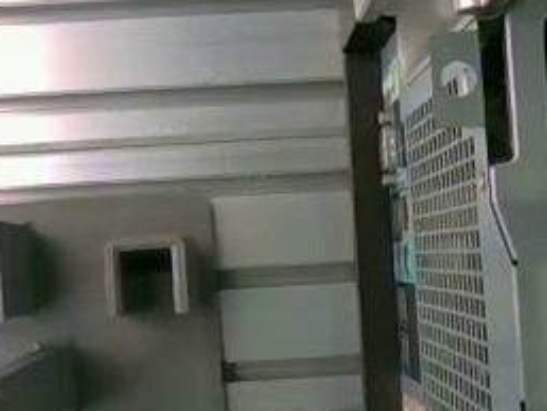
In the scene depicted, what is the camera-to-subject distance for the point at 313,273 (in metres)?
0.364

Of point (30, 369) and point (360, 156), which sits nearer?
point (30, 369)

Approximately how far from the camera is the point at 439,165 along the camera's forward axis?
26.4cm

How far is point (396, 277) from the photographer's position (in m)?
0.344

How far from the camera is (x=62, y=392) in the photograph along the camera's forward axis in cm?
33.4

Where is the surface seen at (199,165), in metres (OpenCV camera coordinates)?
(-0.032, -0.017, 0.365)

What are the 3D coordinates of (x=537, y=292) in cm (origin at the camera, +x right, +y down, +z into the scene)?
(6.1, 2.0, 19.5)

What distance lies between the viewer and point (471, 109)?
0.214 meters

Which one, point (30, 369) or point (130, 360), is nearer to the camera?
point (30, 369)

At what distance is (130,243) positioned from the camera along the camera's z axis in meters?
0.317

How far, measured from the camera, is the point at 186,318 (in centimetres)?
35.6

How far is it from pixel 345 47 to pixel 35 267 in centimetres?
15.9

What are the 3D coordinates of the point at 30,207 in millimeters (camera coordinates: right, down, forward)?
(-103, 1, 358)

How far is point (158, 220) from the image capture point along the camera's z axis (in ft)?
1.178

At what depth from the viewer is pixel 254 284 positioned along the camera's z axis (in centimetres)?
36.3

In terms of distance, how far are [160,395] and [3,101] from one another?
0.469 feet

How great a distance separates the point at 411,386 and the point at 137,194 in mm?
139

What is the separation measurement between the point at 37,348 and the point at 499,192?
21.8cm

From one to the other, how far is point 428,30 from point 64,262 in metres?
0.178

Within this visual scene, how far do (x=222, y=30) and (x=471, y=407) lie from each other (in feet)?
0.658

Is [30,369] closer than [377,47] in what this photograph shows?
Yes
